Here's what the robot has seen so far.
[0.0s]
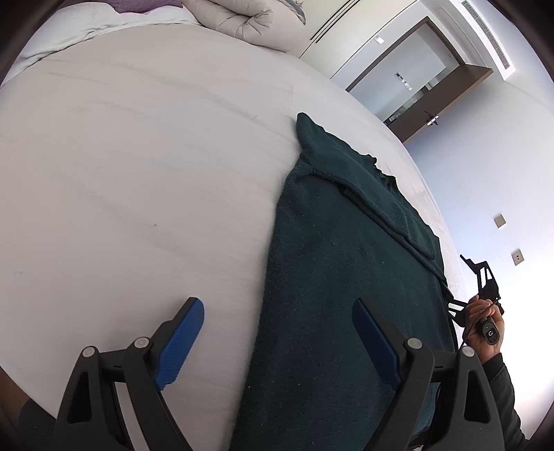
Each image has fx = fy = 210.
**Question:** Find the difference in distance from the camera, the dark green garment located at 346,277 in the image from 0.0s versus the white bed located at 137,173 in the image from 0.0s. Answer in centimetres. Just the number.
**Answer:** 7.0

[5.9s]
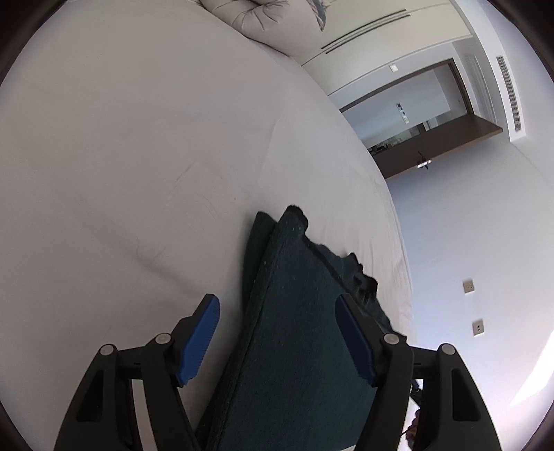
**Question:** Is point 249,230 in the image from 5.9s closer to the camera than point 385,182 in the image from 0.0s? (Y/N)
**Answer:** Y

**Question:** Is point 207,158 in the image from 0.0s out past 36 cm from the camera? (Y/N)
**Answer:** N

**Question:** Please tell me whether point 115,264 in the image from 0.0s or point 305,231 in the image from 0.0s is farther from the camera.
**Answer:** point 305,231 in the image from 0.0s

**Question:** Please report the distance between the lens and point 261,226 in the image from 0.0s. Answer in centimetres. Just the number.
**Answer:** 18.2

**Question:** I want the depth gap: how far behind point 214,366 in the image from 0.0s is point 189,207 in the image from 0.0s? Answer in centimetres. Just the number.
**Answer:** 4.1

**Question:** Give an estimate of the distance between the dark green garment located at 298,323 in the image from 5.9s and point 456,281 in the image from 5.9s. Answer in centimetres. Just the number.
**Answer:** 176.5

